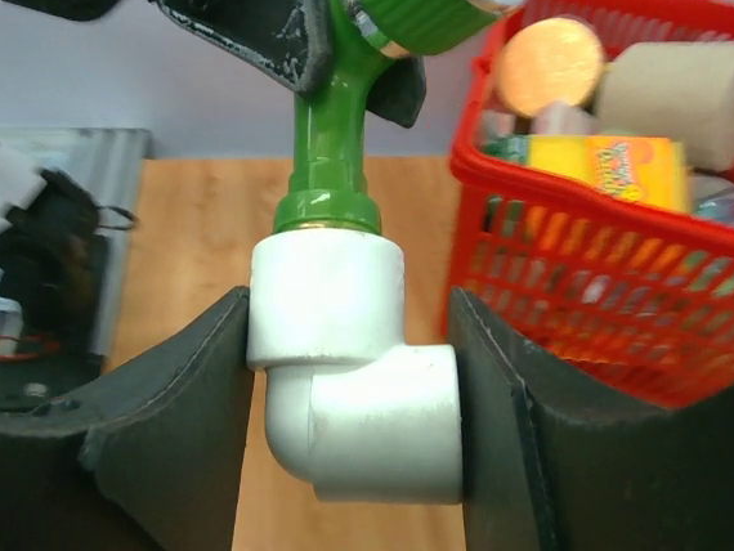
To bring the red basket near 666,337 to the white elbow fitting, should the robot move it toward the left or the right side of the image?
left
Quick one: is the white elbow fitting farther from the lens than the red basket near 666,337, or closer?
closer
